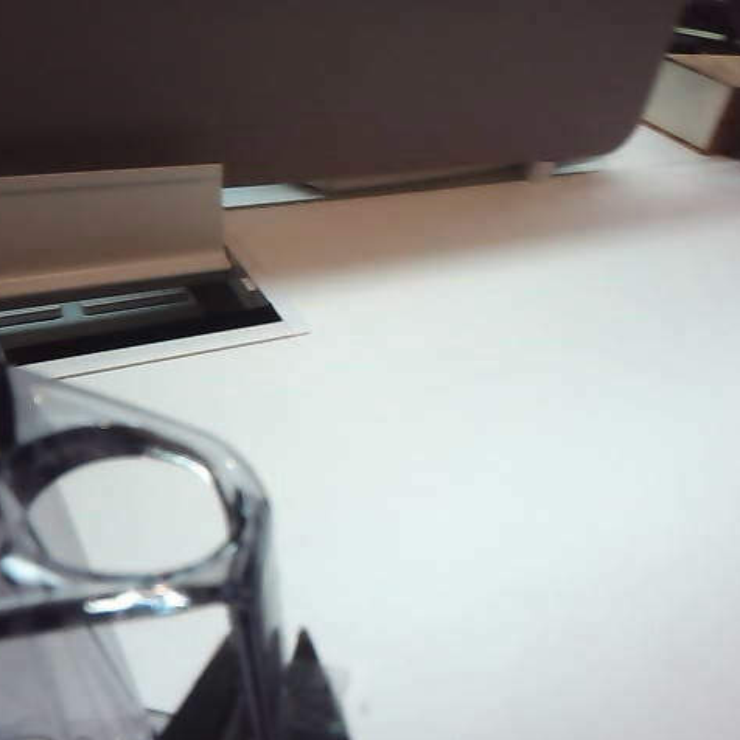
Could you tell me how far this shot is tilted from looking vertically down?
53°
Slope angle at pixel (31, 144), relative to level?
85°
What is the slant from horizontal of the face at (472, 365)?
0°
